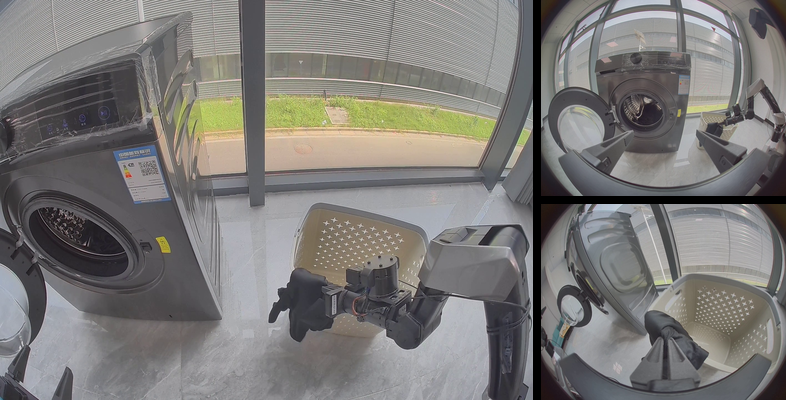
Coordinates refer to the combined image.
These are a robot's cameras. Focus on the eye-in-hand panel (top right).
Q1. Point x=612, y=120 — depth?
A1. 348 millimeters.

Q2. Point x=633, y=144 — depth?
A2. 476 millimeters.

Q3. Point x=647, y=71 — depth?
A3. 321 millimeters.

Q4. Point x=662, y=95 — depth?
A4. 377 millimeters.

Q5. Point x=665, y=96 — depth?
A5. 378 millimeters.

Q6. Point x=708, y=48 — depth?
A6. 850 millimeters.

